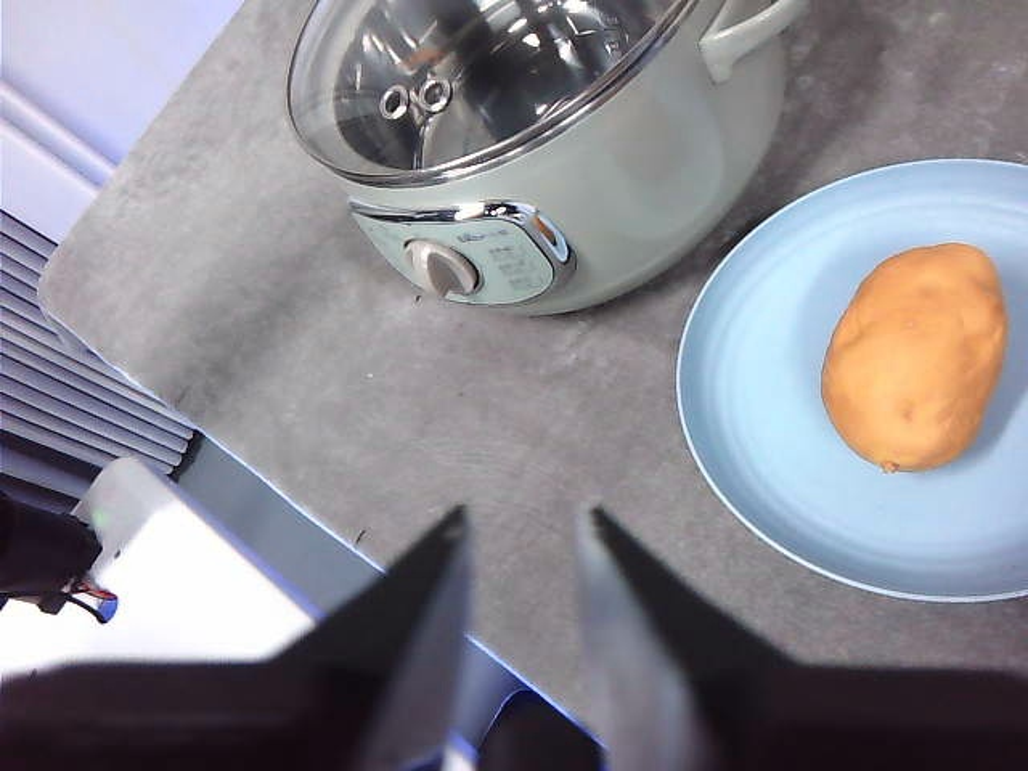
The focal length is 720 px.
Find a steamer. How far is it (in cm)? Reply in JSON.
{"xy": [644, 177], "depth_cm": 32.5}
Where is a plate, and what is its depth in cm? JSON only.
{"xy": [755, 400], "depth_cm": 34.3}
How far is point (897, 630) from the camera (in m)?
0.285
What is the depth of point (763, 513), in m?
0.314
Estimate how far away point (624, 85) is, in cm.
29.3
